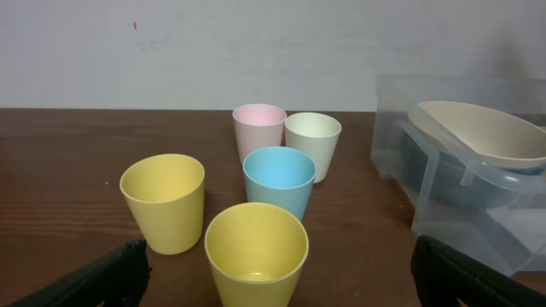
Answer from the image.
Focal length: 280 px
What's the straight-line gap from fingertip to the container @ x=479, y=200? Use centimeters. Round it.
Answer: 22
What's the straight-line gap from fingertip to the blue cup @ x=279, y=169? Use centimeters. Round it.
Answer: 23
What's the straight-line gap from fingertip to the yellow cup @ x=162, y=186? Use centimeters. Round it.
Answer: 23
